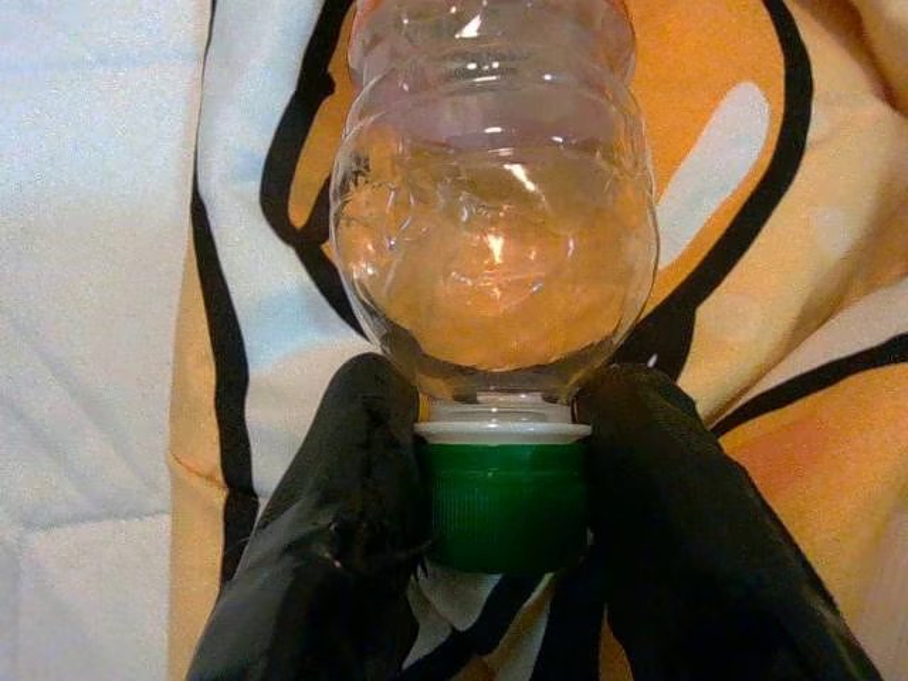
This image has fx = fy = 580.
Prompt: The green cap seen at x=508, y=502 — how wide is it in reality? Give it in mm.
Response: About 22 millimeters.

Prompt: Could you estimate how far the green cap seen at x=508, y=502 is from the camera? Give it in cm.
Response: About 7.7 centimeters.

